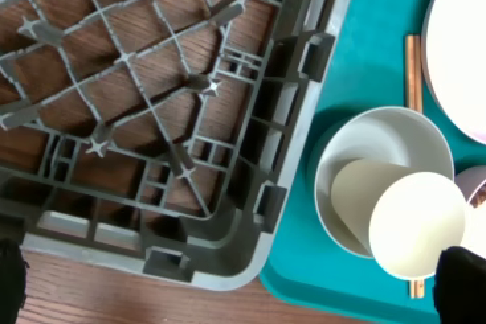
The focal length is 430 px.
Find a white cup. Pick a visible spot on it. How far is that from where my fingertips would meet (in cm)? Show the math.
Where the fingertips would meet: at (227, 263), depth ≈ 9.5 cm
White cup: at (399, 204), depth ≈ 28.8 cm
Ahead = object depth − fingertip depth = 28.8 − 9.5 = 19.3 cm
Right of the fingertips ≈ 11.3 cm
Down from the fingertips ≈ 2.9 cm
Straight-line distance = √(ahead² + right² + down²) = √(19.3² + 11.3² + 2.9²) = 22.6 cm
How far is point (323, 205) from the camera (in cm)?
35.4
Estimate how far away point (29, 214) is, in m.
0.249
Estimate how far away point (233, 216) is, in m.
0.302
